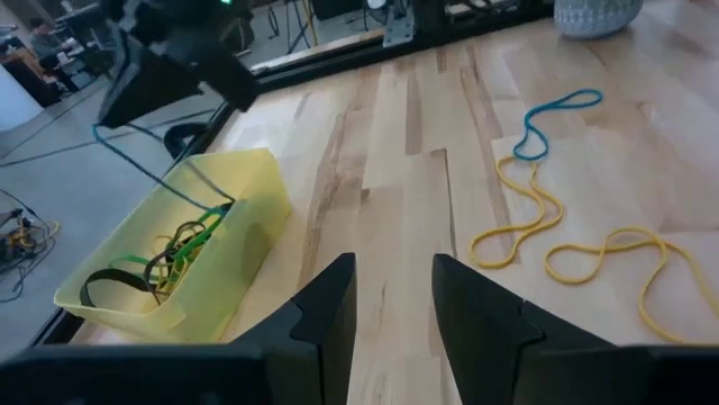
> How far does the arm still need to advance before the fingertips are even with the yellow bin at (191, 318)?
0.120 m or so.
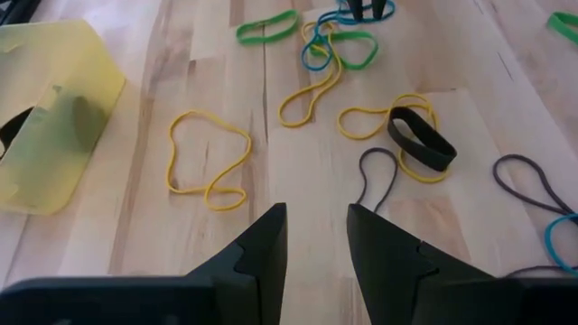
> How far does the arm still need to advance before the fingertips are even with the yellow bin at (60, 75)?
0.169 m or so.
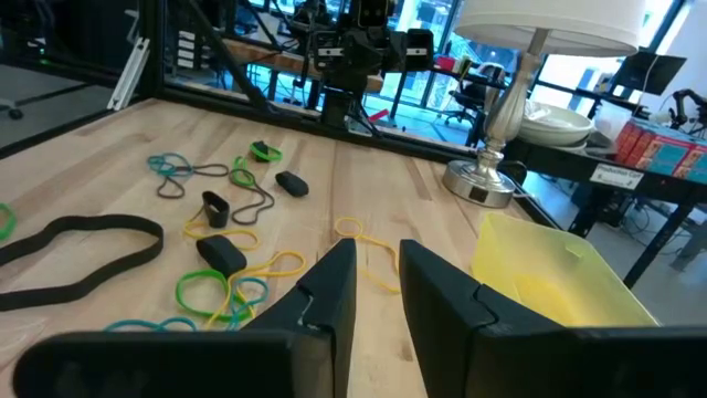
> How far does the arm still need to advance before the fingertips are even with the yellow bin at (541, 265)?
0.283 m or so.
